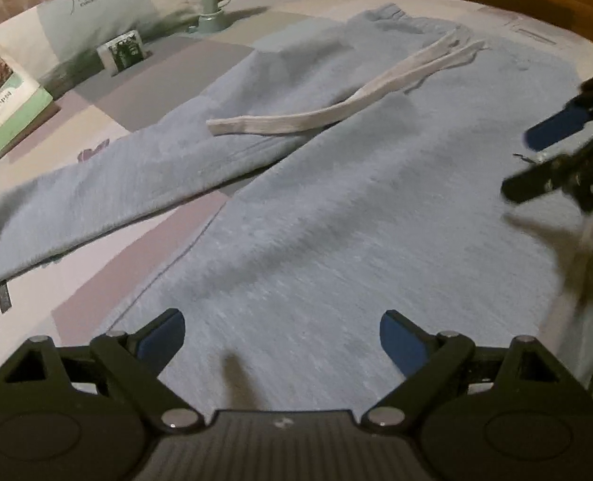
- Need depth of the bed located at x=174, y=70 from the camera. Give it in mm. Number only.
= 483
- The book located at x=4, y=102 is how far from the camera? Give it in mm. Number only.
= 458
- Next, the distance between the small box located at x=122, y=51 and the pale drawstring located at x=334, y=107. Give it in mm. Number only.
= 492
